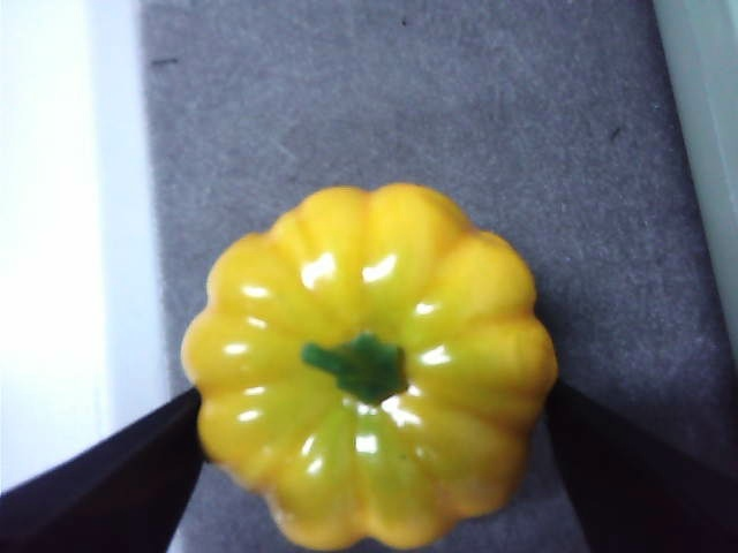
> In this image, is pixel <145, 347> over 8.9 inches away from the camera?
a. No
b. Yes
a.
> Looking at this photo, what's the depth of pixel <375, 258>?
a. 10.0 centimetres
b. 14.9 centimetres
a.
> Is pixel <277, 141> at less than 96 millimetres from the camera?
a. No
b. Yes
a.
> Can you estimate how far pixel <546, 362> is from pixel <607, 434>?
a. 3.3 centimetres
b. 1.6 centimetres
b.
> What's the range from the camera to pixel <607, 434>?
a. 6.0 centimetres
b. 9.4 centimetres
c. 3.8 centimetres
b.
